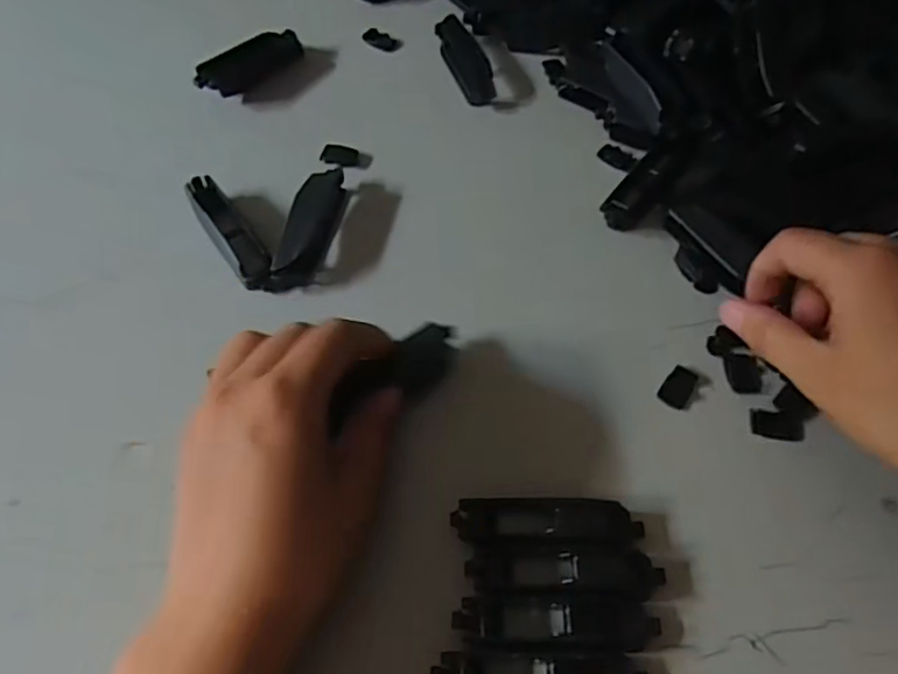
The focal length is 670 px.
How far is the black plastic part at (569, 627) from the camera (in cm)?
24.6
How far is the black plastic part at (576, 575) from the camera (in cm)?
25.8
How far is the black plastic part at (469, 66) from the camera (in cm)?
41.2
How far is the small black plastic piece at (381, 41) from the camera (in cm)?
43.0
